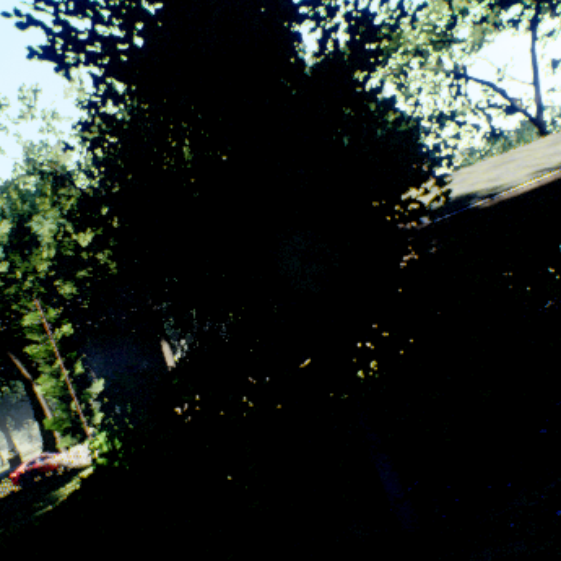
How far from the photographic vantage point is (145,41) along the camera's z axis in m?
5.96

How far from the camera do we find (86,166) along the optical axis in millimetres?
27894

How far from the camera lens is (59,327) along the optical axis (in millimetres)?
53203

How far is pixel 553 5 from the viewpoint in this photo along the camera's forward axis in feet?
134

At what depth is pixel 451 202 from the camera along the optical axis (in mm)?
19335

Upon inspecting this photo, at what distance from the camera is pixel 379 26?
239 inches
